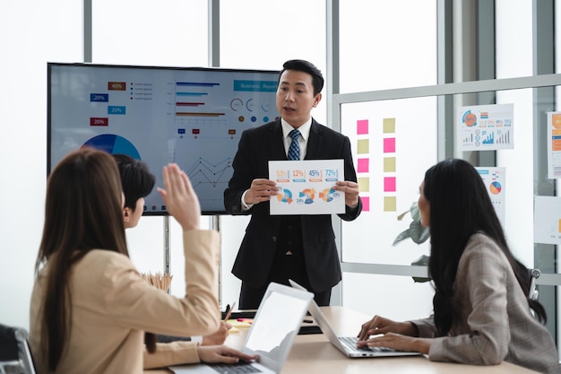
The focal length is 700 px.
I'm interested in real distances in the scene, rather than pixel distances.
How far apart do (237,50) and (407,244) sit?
176 cm

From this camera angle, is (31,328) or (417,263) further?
(417,263)

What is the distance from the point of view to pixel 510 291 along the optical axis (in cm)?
210

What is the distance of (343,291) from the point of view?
4914 millimetres

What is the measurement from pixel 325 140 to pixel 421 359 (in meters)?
1.51

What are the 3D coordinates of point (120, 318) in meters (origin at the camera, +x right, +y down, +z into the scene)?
(-0.36, 0.29, 1.54)

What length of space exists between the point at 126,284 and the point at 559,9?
3867mm

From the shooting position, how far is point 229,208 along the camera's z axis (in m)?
3.27

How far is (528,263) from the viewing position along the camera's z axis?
13.2 ft

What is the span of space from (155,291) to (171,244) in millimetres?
3187

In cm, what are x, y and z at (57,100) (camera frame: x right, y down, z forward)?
(-127, -50, 398)

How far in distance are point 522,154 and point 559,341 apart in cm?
120

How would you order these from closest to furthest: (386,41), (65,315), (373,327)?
(65,315)
(373,327)
(386,41)

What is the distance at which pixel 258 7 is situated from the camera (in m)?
4.86

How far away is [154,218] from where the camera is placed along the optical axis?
4.66 metres

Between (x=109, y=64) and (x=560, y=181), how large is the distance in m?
2.71

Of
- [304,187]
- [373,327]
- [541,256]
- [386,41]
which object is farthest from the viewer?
[386,41]

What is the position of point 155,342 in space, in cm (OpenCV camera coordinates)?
(-33, 41, 183)

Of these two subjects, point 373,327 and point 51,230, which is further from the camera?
point 373,327

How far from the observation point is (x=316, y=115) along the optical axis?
16.4 feet

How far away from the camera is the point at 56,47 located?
4.45m

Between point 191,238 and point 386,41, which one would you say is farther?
point 386,41

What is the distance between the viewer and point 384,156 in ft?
14.7
